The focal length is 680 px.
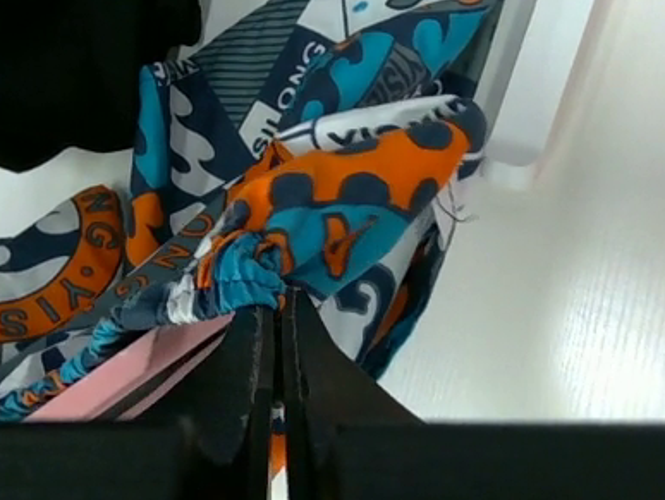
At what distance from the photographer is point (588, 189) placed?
1.196ft

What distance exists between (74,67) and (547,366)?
1.006 feet

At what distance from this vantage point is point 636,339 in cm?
35.4

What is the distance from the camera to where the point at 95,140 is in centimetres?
39.9

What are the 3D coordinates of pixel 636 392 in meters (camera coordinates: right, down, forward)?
(0.153, 0.072, 0.353)

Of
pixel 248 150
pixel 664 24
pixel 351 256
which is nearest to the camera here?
pixel 351 256

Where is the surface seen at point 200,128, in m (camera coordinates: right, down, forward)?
(-0.083, -0.077, 0.416)

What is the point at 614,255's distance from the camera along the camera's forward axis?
1.179 ft

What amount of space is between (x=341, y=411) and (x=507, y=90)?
310 millimetres

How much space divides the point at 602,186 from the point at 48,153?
315 millimetres

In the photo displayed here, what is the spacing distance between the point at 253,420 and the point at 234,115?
351mm

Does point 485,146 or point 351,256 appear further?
point 485,146

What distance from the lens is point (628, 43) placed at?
0.362m

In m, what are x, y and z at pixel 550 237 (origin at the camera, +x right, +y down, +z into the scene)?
(0.116, -0.007, 0.369)

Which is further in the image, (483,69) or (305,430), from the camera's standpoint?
(483,69)

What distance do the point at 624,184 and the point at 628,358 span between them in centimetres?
8.9

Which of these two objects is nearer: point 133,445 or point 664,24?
point 133,445

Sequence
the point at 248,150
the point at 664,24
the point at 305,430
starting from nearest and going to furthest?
the point at 305,430 < the point at 664,24 < the point at 248,150

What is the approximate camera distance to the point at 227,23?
43.6 centimetres

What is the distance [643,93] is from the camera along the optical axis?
1.176 ft

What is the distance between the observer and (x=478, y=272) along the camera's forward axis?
0.379m

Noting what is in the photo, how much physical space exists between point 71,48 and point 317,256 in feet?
0.899

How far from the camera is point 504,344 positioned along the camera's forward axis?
0.374 m
